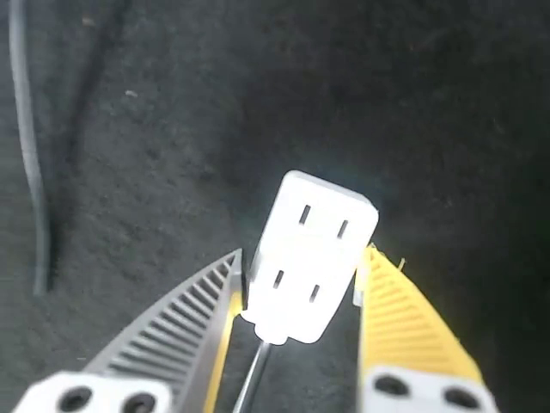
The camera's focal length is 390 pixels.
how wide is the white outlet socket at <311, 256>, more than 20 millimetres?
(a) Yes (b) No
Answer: (a)
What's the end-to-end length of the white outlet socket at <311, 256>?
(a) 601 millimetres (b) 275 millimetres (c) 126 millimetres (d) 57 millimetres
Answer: (d)
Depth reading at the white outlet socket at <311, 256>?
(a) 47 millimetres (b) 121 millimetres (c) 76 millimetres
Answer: (b)
